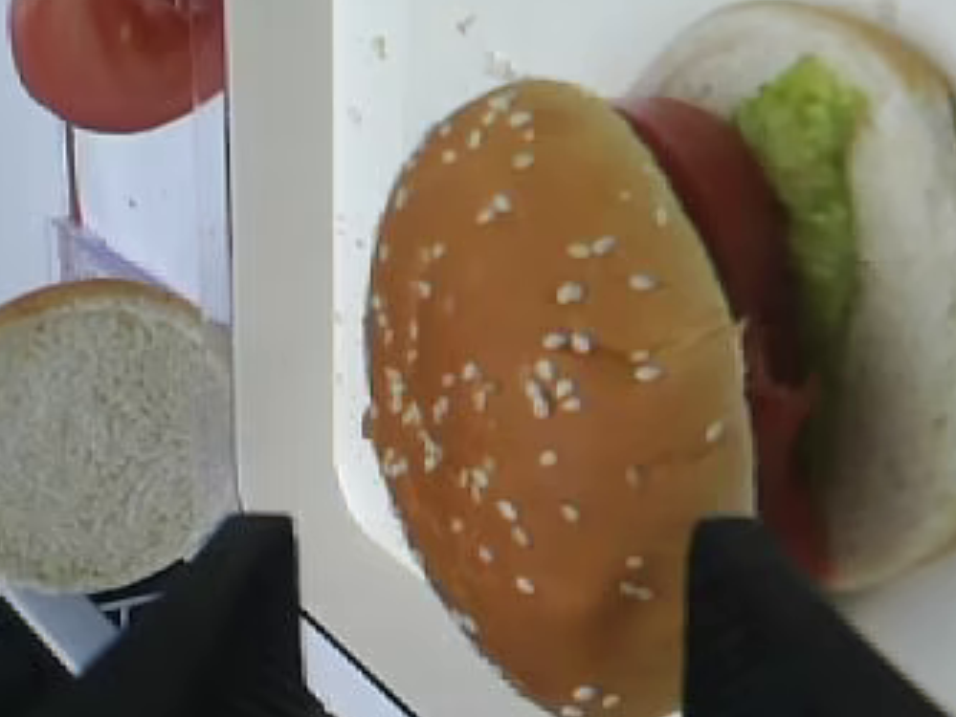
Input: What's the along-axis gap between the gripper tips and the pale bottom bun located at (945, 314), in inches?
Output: That'd be 2.9 in.
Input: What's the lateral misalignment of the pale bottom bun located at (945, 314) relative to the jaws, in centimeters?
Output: Should be 6.1 cm right.
